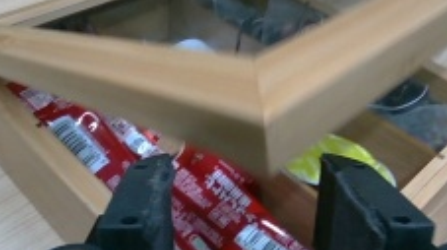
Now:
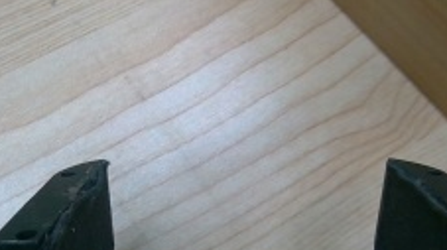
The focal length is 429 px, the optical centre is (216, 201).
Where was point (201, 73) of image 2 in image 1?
out of view
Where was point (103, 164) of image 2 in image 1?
on the gripper
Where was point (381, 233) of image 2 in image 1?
on the gripper
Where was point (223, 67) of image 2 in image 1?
out of view
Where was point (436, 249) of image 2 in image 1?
on the gripper
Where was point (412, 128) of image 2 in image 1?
out of view
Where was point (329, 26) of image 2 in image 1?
out of view
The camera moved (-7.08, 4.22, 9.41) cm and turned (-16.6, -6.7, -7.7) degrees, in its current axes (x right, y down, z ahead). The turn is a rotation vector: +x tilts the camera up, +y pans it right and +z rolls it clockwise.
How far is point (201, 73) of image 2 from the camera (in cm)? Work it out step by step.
In image 1: out of view, so can't triangulate
Estimated depth ≈ 13.0 cm
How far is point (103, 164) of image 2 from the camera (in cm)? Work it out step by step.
In image 1: it moves with the camera, so can't triangulate
Estimated depth ≈ 9.0 cm
